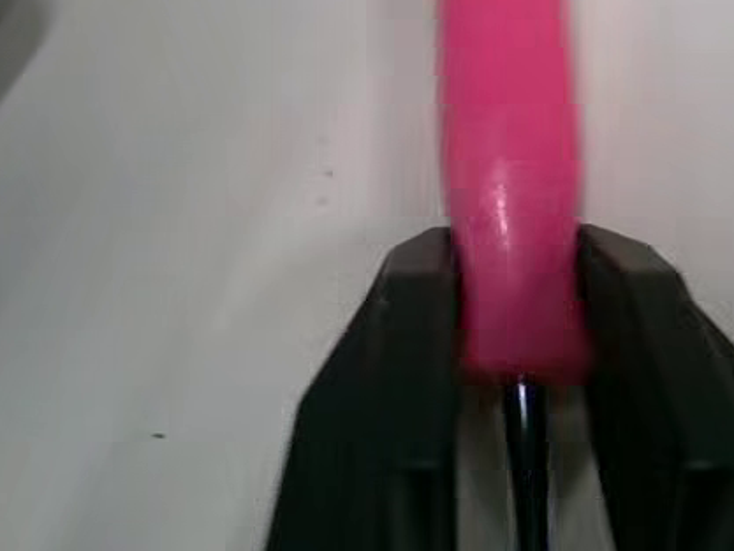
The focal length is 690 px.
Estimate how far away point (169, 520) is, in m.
0.09
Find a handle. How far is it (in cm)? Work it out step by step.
Pixel: (504, 118)
Endpoints: (441, 117), (580, 111)
Size in the image = √((580 − 441)² + (117 − 111)²) = 139 px
Physical size ≈ 2.0 cm
Distance from the camera = focal length × physical size ÷ size in the image = 690 × 2.0 ÷ 139 = 9.9 cm
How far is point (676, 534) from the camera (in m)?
0.06
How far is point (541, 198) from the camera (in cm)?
9.1
